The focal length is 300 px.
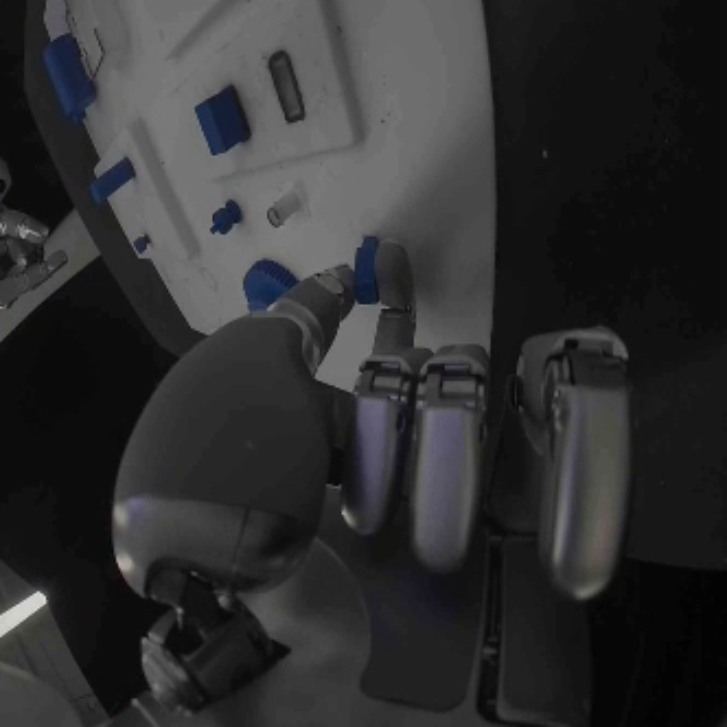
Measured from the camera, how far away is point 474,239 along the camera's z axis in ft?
0.38

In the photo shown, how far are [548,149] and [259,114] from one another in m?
0.12

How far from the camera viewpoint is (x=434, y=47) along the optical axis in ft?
0.24

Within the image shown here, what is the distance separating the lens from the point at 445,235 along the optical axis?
4.76 inches

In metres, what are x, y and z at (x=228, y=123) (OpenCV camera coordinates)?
(-0.061, -0.087, 0.108)

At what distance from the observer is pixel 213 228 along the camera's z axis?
0.544 ft

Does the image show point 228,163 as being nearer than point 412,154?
No

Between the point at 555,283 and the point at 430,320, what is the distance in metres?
0.07

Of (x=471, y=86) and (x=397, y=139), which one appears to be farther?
(x=397, y=139)

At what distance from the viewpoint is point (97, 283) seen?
1.07m

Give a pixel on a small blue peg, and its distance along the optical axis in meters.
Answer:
(368, 261), 0.126 meters

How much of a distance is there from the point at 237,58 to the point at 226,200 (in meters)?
0.09

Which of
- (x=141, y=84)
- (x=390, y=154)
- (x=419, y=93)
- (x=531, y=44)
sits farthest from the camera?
(x=141, y=84)

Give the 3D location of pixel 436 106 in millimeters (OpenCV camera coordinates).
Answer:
(28, -71, 87)

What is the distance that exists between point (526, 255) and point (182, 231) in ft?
0.82

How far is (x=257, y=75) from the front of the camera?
0.10 meters

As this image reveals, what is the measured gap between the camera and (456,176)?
10.1cm

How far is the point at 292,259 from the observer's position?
0.592ft
